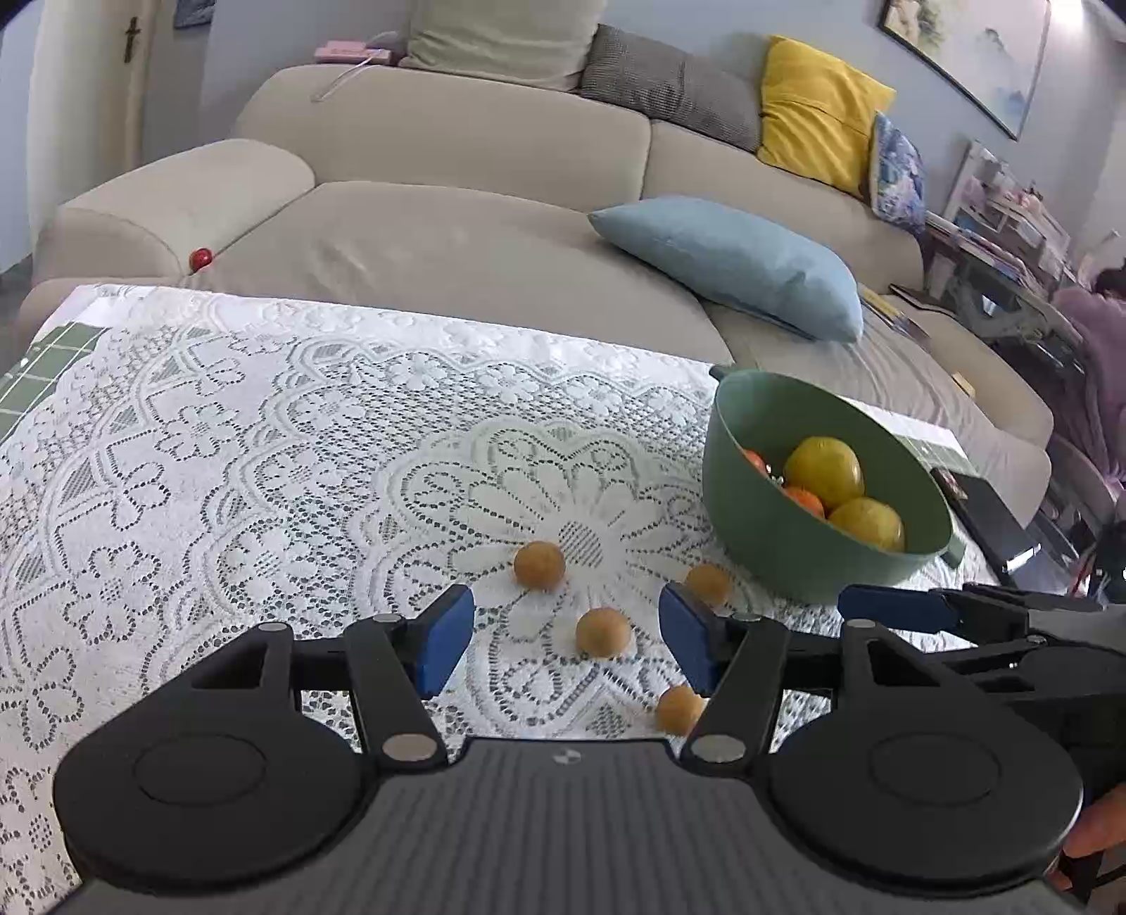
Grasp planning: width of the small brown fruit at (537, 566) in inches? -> 1.1 in
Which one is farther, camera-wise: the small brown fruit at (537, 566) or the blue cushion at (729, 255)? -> the blue cushion
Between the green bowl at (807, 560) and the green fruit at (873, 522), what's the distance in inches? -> 3.2 in
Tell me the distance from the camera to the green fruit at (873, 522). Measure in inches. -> 12.1 in
